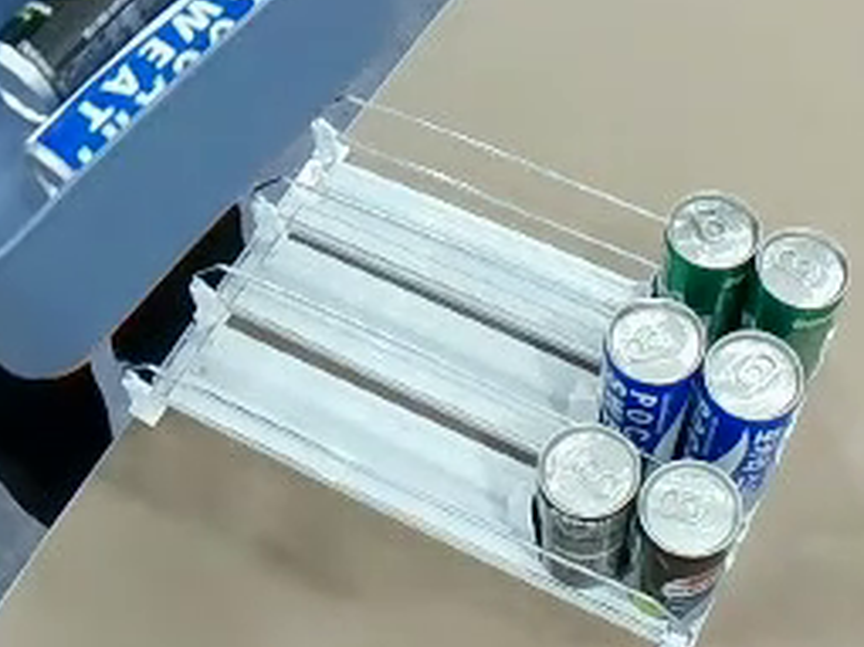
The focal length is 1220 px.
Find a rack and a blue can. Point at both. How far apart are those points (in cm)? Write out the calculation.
Rack: pixel (398, 340), depth ≈ 77.5 cm
Blue can: pixel (655, 340), depth ≈ 61.5 cm
Offset across the image ≈ 14.1 cm
Depth offset = 77.5 - 61.5 = 16.0 cm
Straight-line distance = √(offset across the image² + depth offset²) = √(14.1² + 16.0²) = 21.3 cm
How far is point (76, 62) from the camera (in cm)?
54.8
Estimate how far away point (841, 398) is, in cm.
75.4
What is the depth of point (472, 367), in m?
0.765
